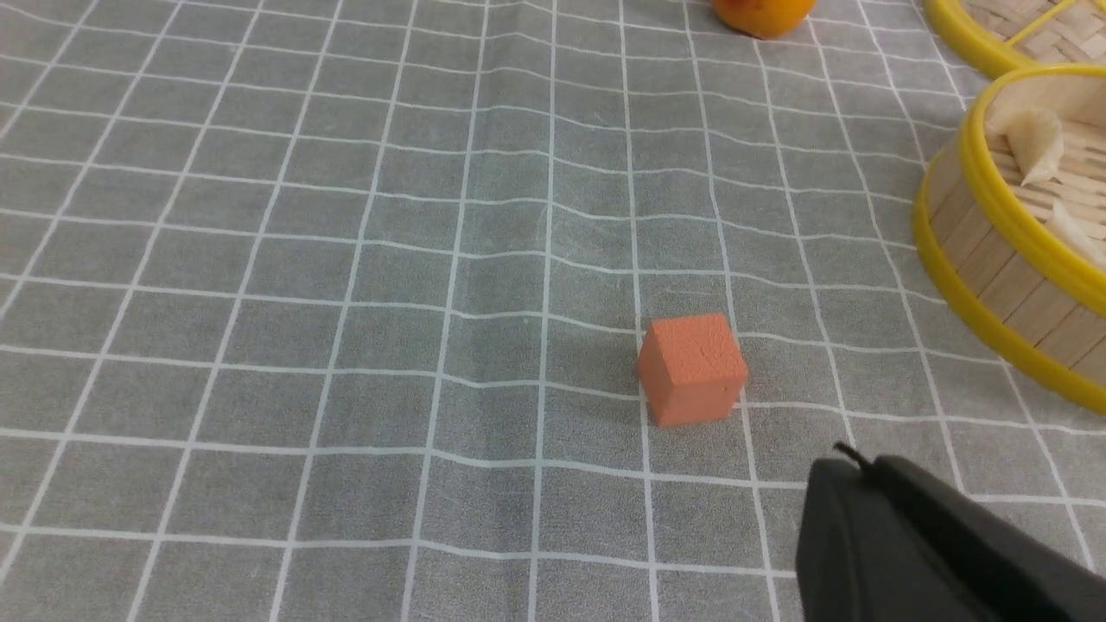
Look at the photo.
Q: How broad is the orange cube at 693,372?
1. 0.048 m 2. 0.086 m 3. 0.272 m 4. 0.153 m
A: 1
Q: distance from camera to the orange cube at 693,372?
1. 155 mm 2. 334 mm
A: 2
